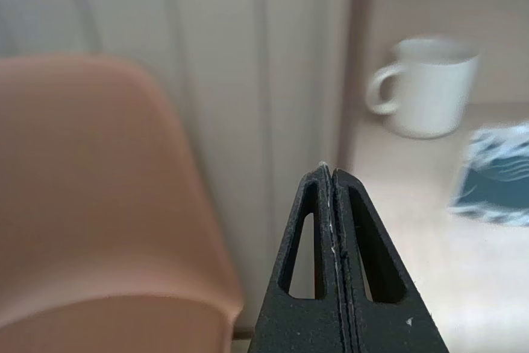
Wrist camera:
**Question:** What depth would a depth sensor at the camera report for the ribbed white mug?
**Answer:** 436 mm

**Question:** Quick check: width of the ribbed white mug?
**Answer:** 116 mm

